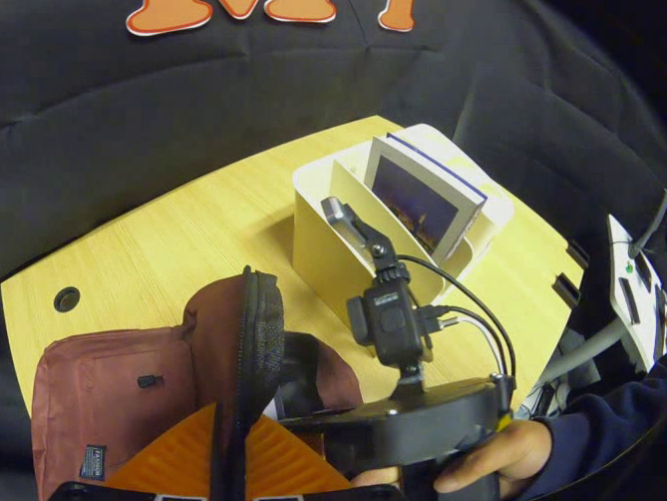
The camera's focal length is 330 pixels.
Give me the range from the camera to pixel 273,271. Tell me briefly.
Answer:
Roughly 51.2 cm from the viewpoint.
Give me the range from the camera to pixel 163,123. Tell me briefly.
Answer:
Roughly 41.5 cm from the viewpoint.
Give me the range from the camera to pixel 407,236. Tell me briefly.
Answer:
Roughly 38.5 cm from the viewpoint.
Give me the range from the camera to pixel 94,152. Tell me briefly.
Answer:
Roughly 35.7 cm from the viewpoint.
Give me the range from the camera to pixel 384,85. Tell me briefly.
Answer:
Roughly 74.7 cm from the viewpoint.
